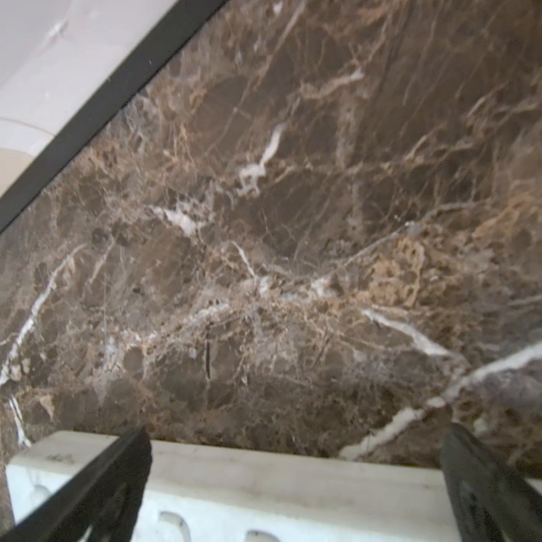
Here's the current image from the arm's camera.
Do the fingers need to come up or go down in the wrist cam's view to aim at the white power strip?
Shift down, then it points at the white power strip.

How far forward is the white power strip, measured from the fingertips along where the gripper points? Use millimetres. No need to be exact.
The white power strip is 5 millimeters ahead.

Left or right: which way must the jaws travel to line up with the white power strip?
I'd say left.

